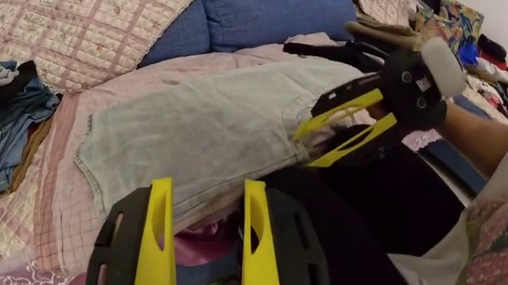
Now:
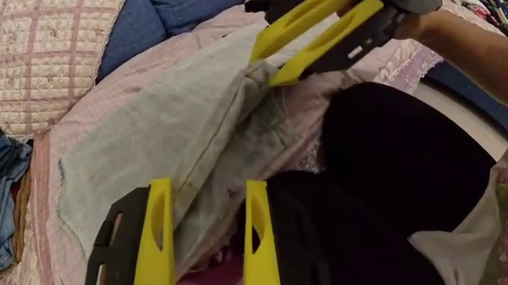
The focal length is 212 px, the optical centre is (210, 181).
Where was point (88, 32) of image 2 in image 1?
[147, 22]
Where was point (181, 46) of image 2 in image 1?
[221, 61]
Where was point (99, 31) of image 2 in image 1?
[157, 24]
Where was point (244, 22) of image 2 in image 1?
[280, 58]
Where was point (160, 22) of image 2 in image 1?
[208, 36]
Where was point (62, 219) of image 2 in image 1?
[80, 159]
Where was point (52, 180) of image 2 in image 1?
[74, 131]
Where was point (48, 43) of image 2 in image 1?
[109, 16]
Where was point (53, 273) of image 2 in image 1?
[54, 201]
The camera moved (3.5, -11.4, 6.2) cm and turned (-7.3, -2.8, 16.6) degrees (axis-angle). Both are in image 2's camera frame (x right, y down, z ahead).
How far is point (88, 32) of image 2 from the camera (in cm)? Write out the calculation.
In image 1: (147, 22)
Lens distortion: too large to triangulate
Depth by eye ≈ 69.1 cm
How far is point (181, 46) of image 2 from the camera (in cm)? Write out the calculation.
In image 1: (221, 61)
Lens distortion: too large to triangulate
Depth by eye ≈ 76.2 cm
